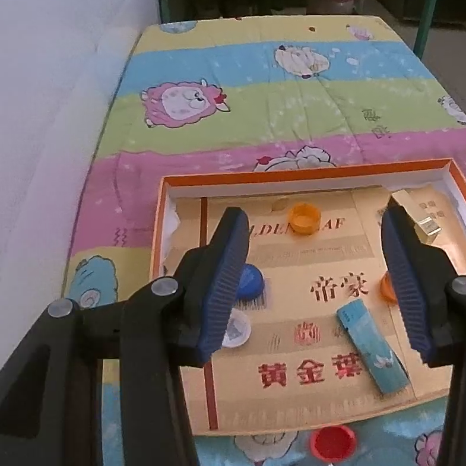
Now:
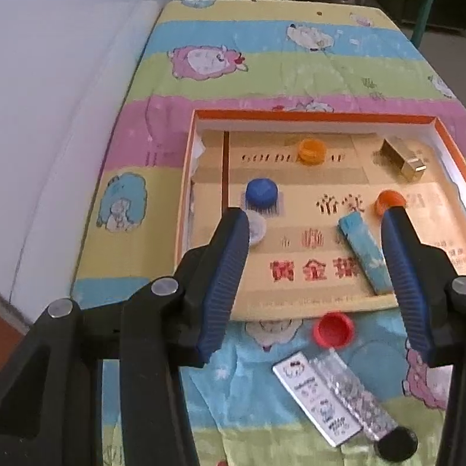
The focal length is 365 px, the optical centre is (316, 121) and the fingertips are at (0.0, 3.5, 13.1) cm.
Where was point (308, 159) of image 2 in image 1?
[300, 230]
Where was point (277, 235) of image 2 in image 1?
[265, 333]
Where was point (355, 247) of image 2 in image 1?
[357, 342]
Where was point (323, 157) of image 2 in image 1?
[318, 224]
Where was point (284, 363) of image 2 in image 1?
out of view
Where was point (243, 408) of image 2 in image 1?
out of view
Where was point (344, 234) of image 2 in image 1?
[344, 327]
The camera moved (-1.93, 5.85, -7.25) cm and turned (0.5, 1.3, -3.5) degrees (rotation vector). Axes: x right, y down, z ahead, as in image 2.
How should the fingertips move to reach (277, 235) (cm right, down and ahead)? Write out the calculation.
Same point in image 1: (265, 333)
Lens distortion: too large to triangulate
Estimated depth ≈ 31.2 cm
Right of the camera ≈ -3.5 cm
Down from the camera ≈ 10.1 cm
Offset = (right, down, depth) − fingertips = (-3.5, 10.1, 31.2) − (0.0, 3.5, 13.1) = (-3.5, 6.6, 18.1) cm
Is that point where the fingertips would close? no
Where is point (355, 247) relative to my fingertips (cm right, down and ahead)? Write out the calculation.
Same point in image 1: (357, 342)
Lens distortion: too large to triangulate
Estimated depth ≈ 30.7 cm
Right of the camera ≈ 3.4 cm
Down from the camera ≈ 11.1 cm
Offset = (right, down, depth) − fingertips = (3.4, 11.1, 30.7) − (0.0, 3.5, 13.1) = (3.4, 7.6, 17.6) cm
Is that point where the fingertips would close? no
